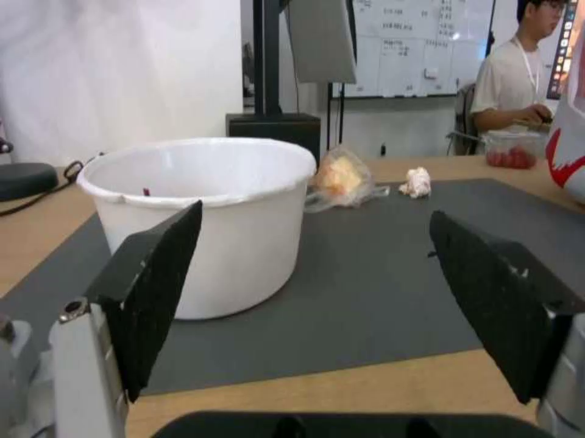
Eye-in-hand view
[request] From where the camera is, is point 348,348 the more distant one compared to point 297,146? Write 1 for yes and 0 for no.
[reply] 0
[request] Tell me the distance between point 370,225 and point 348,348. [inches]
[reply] 8.6 inches.
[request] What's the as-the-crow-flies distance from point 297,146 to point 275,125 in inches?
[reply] 10.9 inches.
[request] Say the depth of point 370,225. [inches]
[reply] 17.0 inches.
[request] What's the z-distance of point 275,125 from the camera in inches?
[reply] 24.5 inches.
